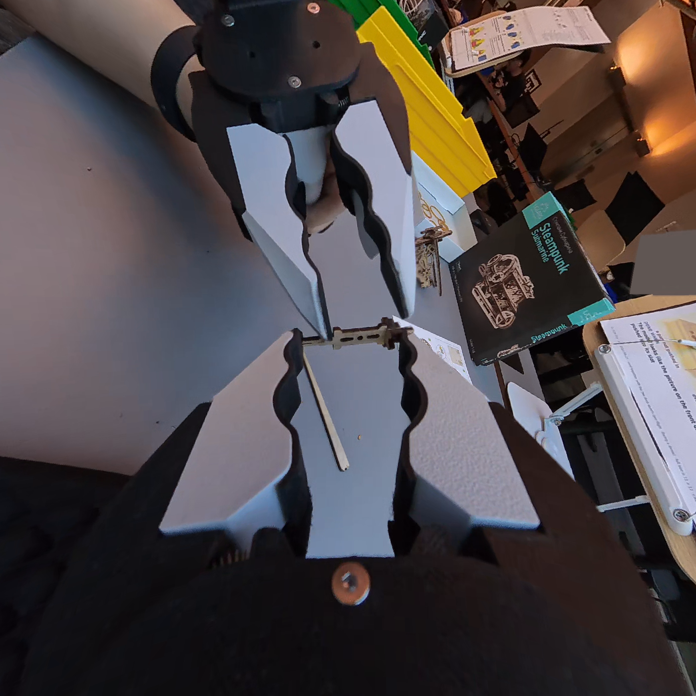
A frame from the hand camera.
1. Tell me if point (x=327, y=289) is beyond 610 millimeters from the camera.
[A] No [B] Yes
A
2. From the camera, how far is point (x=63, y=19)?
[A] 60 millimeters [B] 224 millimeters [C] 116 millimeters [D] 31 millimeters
B
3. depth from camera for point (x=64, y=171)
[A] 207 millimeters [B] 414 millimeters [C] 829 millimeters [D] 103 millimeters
A
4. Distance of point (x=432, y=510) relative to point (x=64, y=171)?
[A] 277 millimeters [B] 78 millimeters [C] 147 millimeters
A
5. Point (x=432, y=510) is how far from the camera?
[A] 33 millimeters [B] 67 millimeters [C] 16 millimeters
B
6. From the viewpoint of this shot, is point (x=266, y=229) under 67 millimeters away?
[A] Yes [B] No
B
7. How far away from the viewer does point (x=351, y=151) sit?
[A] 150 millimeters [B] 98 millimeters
A
